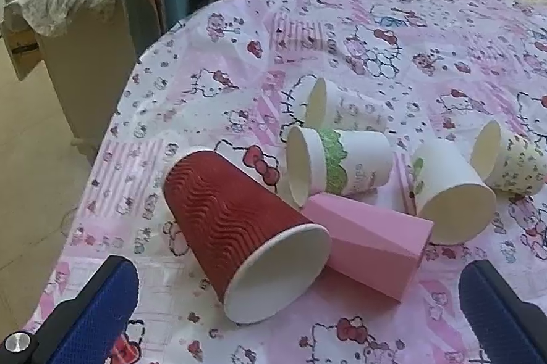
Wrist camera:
the red cup at 255,247_width - 71 mm.
the red cup at 255,247 camera distance - 213 mm.
est. length of the red cup at 255,247 - 133 mm.
